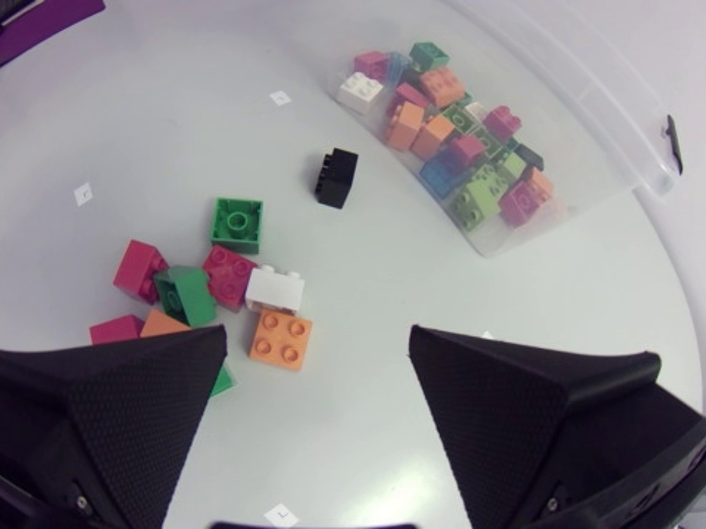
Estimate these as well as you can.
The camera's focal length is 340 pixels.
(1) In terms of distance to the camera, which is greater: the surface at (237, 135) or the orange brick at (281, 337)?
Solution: the surface at (237, 135)
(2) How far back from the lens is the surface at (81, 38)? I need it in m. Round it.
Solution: ~0.26 m
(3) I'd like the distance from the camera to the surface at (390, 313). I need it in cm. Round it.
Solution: ~23 cm
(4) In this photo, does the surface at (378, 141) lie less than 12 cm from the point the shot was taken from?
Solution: no
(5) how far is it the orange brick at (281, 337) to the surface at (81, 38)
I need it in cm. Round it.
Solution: ~48 cm
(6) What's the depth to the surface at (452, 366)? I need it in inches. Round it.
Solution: ~3 in
